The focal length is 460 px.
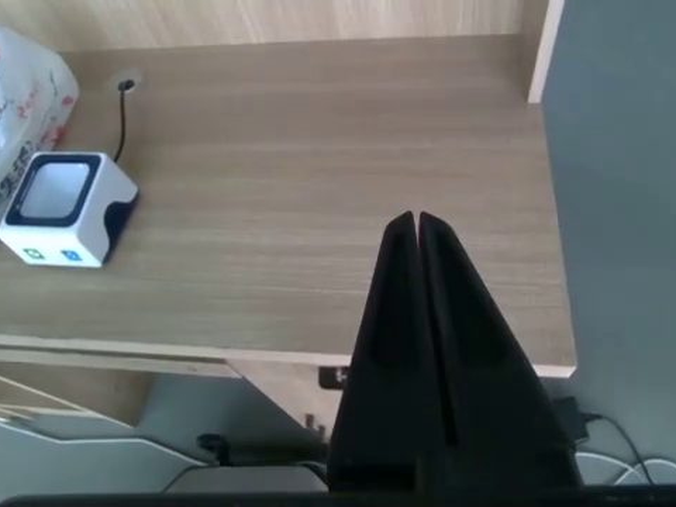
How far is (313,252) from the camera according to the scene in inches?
19.06

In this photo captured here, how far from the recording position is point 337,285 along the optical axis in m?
0.46

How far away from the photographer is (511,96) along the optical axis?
1.791 ft

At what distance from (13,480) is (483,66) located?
50.97 inches

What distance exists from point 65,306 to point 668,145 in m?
1.61

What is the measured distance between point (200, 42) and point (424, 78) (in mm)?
346

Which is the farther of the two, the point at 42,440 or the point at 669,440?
the point at 42,440

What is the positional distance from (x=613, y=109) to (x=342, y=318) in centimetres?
142.9

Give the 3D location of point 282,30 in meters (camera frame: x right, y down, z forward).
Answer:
(-0.078, -0.320, 0.665)

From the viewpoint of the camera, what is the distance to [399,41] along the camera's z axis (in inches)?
25.46

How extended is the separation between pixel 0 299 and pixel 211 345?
25.0 cm

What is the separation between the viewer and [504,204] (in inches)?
18.51

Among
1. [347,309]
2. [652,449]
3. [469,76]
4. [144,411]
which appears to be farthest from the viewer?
[144,411]

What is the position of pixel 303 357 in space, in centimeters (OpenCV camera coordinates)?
(-3.1, 9.7, 43.5)

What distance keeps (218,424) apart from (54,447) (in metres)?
0.39

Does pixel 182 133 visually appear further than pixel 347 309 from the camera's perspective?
Yes

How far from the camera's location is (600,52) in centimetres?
154.7

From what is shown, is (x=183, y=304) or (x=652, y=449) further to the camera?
(x=652, y=449)

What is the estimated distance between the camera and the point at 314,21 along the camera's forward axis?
0.65 meters

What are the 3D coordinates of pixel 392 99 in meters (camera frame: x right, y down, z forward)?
(0.071, -0.200, 0.593)

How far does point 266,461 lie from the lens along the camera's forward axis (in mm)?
1023

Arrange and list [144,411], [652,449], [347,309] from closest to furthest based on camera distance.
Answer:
[347,309], [652,449], [144,411]

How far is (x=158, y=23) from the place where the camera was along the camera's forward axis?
27.15 inches
